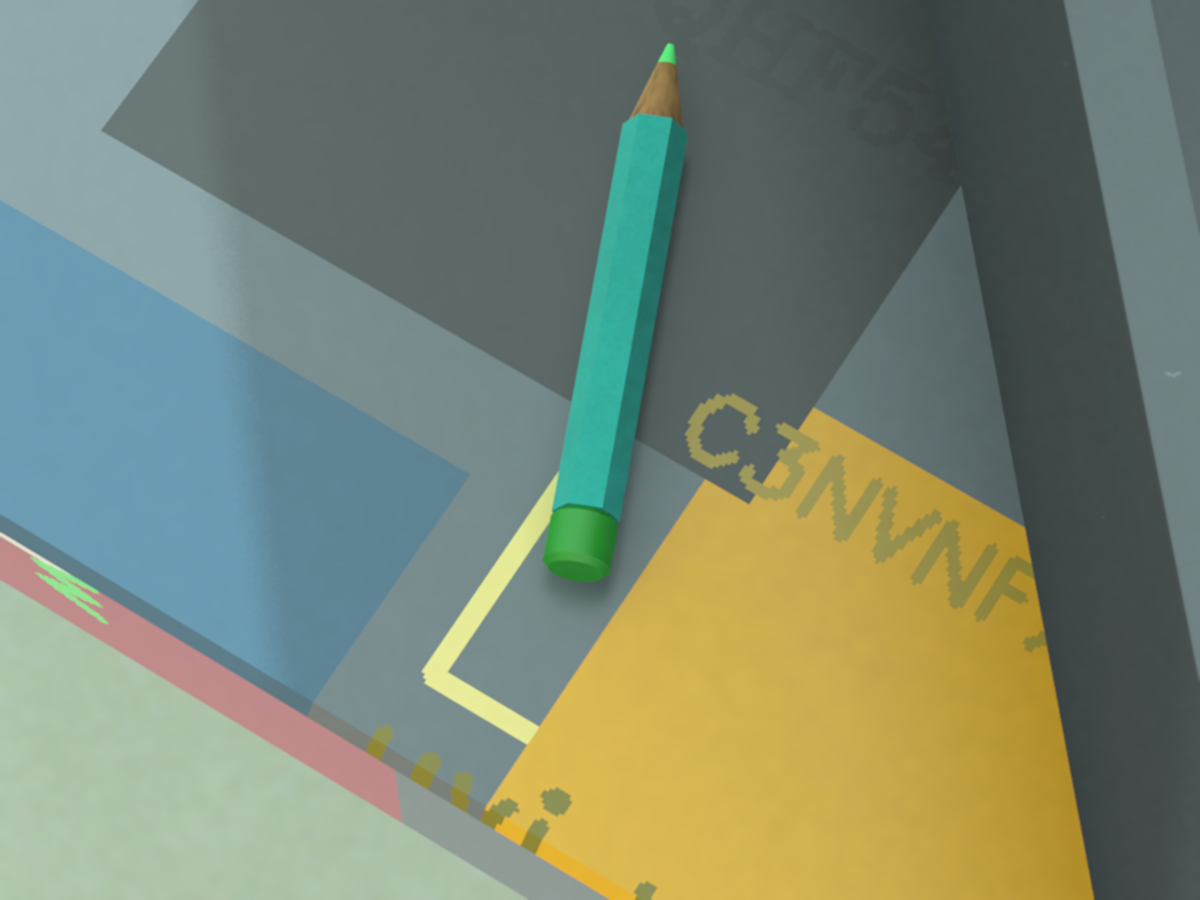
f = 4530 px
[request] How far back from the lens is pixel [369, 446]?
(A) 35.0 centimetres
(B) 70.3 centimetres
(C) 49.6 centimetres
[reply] B
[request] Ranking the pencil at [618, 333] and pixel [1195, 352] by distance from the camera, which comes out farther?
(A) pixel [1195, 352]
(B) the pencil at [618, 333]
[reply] B
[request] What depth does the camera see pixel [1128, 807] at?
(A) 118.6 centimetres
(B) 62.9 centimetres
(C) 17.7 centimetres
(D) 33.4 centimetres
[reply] B
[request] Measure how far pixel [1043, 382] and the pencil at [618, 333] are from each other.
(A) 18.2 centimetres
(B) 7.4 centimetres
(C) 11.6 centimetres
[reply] B
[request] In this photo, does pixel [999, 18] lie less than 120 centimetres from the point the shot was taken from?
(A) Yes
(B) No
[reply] A
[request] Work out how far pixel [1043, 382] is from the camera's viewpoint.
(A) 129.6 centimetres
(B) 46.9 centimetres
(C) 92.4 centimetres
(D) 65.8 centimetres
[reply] D
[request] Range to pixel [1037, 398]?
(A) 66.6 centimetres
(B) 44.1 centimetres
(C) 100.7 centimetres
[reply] A
